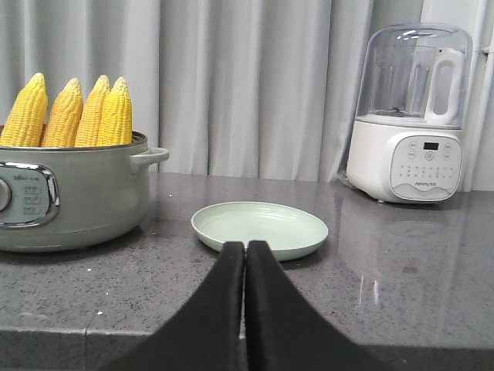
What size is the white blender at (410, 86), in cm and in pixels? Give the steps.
Actual size ≈ 35.9 cm
Edges: (401, 202), (416, 23)
Size in pixels = √((416 − 401)² + (202 − 23)²) = 180 px
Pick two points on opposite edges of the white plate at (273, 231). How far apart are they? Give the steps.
Actual size ≈ 19.2 cm
Edges: (191, 219), (324, 239)
Size in pixels = √((324 − 191)² + (239 − 219)²) = 134 px
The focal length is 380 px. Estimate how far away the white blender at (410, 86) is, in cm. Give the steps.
Depth = focal length × actual size / size in pixels = 380 × 35.9 / 180 = 75.8 cm
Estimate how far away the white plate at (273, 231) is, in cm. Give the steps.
Depth = focal length × actual size / size in pixels = 380 × 19.2 / 134 = 54.4 cm
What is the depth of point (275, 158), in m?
0.975
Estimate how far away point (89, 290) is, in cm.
40.4
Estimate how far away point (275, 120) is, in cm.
95.9
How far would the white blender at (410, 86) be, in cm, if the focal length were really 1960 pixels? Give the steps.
Depth = focal length × actual size / size in pixels = 1960 × 35.9 / 180 = 390.9 cm
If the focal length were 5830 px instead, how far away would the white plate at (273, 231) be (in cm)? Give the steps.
Depth = focal length × actual size / size in pixels = 5830 × 19.2 / 134 = 835.3 cm
